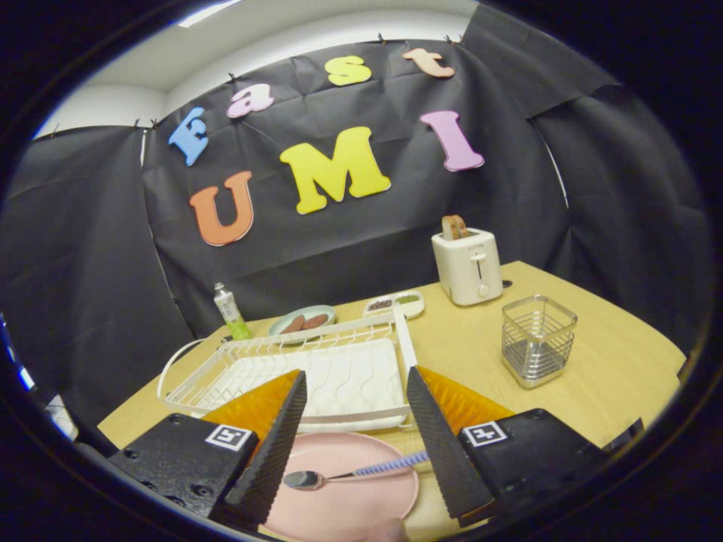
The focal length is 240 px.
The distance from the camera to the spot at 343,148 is 74.1 cm.
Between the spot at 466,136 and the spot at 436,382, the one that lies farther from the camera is the spot at 466,136.
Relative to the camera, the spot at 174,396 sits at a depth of 25.5 cm.
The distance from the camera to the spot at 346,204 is 78.2 cm.
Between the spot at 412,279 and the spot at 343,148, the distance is 57.6 cm.
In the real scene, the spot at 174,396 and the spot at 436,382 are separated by 41.5 cm, point to point.
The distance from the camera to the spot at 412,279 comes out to 81.5 cm.
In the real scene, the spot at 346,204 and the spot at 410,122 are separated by 43.5 cm, point to point.
